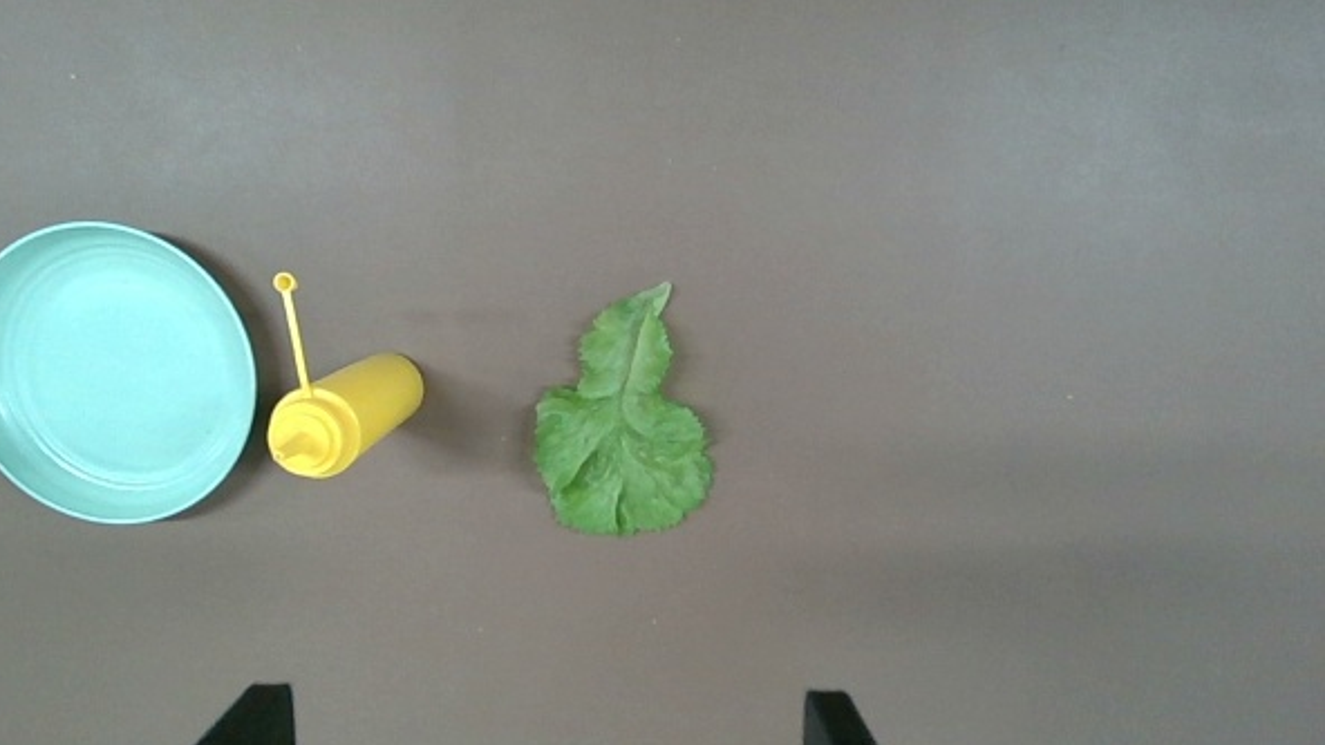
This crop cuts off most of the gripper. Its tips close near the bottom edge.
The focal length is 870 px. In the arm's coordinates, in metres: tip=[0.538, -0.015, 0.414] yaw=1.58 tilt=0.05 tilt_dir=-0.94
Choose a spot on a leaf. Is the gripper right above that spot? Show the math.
Leaf: pixel (621, 453)
Spot straight below the gripper: (615, 398)
Error right in the picture ~ 0.004 m
Error up in the picture ~ -0.037 m
Picture right, in the arm's axes = (cos(yaw), sin(yaw)) = (cos(1.58), sin(1.58)) = (-0.009, 1.000)
Picture up, in the arm's axes = (-sin(yaw), cos(yaw)) = (-1.000, -0.009)
Move = error right * picture right + error up * picture up = 0.004 * (-0.009, 1.000) + (-0.037) * (-1.000, -0.009) = (0.037, 0.004) m
Target = tip + move = (0.538, -0.015) + (0.037, 0.004) = (0.575, -0.011) m
Distance to move = sqrt(0.037**2 + 0.004**2) = 0.037 m
Lined up (within 0.02 m)? 0.037 >= 0.02, so no
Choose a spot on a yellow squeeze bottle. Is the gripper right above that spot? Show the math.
Yellow squeeze bottle: pixel (327, 423)
Spot straight below the gripper: (615, 398)
Error right in the picture ~ -0.139 m
Error up in the picture ~ 0.008 m (as if seen from straight overhead; perspective puts the point's pixel below the landing spot)
Picture right, in the arm's axes = (cos(yaw), sin(yaw)) = (cos(1.58), sin(1.58)) = (-0.009, 1.000)
Picture up, in the arm's axes = (-sin(yaw), cos(yaw)) = (-1.000, -0.009)
Move = error right * picture right + error up * picture up = -0.139 * (-0.009, 1.000) + 0.008 * (-1.000, -0.009) = (-0.007, -0.139) m
Target = tip + move = (0.538, -0.015) + (-0.007, -0.139) = (0.531, -0.154) m
Distance to move = sqrt((-0.007)**2 + (-0.139)**2) = 0.139 m
Lined up (within 0.02 m)? 0.139 >= 0.02, so no
